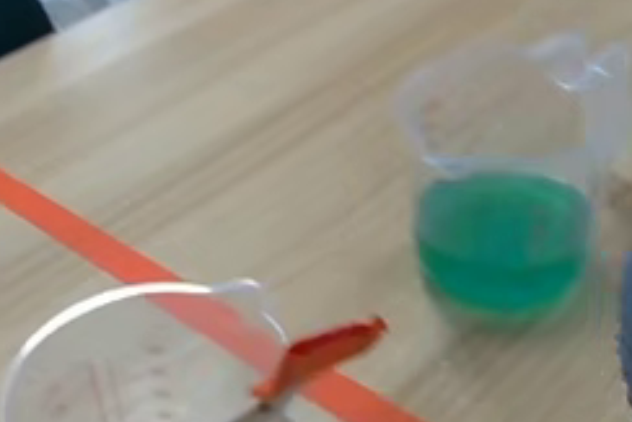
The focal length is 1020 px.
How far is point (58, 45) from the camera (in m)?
0.711
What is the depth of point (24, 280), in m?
0.501
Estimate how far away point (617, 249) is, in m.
0.464
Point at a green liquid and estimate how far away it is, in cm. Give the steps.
Location: (501, 236)
Endpoints: (418, 247), (586, 247)
Span in pixels = 586 − 418 = 168 px
Physical span ≈ 7.0 cm
Distance = focal length × physical span ÷ span in pixels = 1020 × 7.0 ÷ 168 = 42.5 cm
